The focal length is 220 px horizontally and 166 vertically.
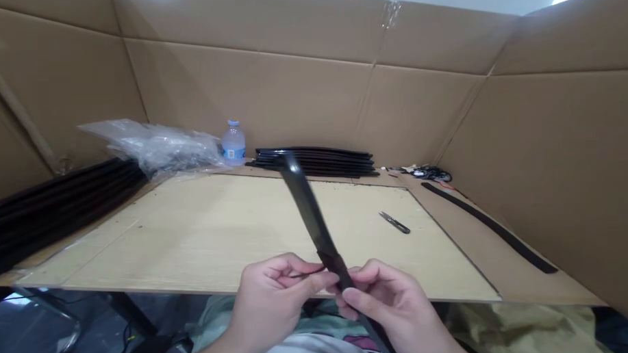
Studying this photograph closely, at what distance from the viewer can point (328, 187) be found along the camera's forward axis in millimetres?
662

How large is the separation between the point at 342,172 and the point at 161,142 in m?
0.53

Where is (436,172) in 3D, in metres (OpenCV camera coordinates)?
(0.457, -0.022, 0.814)

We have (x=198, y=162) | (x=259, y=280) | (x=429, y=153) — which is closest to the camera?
(x=259, y=280)

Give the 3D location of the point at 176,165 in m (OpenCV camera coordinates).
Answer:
(-0.421, -0.046, 0.655)

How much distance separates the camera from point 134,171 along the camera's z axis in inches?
22.62

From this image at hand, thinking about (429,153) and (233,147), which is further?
(429,153)

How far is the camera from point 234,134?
685 millimetres

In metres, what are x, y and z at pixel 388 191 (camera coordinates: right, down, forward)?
(0.232, 0.061, 0.678)

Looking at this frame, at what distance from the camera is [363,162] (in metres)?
0.77

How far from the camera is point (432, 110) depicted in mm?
726

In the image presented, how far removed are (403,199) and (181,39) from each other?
884 millimetres

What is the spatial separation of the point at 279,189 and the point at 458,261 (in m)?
0.45

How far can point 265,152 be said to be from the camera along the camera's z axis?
0.74 m

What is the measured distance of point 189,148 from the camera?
0.67 meters

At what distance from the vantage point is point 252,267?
0.730 feet

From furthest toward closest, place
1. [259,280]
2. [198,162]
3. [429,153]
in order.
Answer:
[429,153] → [198,162] → [259,280]

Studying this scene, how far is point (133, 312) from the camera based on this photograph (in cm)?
70.6

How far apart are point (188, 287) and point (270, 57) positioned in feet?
2.47

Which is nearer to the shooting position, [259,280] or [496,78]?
[259,280]

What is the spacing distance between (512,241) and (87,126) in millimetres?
1081

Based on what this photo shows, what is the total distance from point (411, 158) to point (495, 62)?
433 mm
